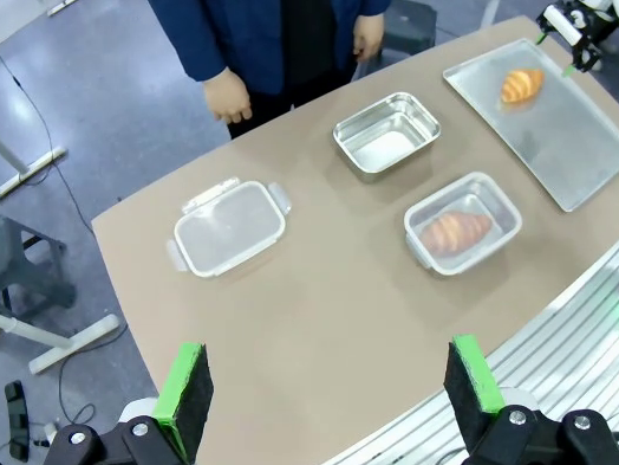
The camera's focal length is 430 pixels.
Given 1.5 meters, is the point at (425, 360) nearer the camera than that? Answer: yes
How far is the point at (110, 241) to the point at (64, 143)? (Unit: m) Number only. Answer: 1.613
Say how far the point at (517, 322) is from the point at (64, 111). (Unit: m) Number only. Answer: 2.398
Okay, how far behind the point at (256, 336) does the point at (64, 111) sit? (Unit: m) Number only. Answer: 1.401
